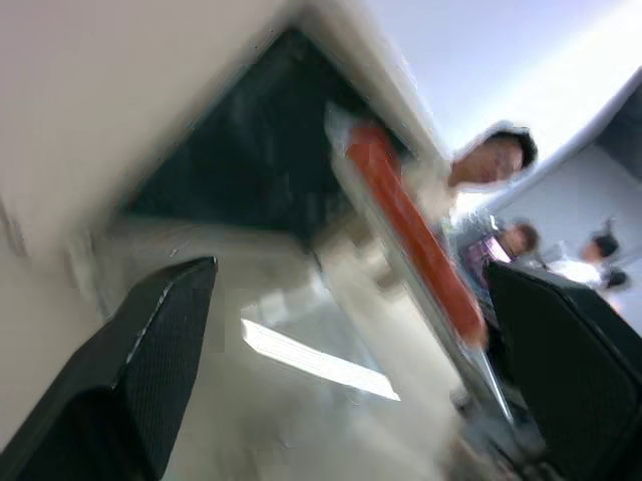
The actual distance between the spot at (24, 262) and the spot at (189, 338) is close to 15.6cm.
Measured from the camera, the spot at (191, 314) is 8.3cm away.
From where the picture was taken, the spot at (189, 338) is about 8.2cm away.
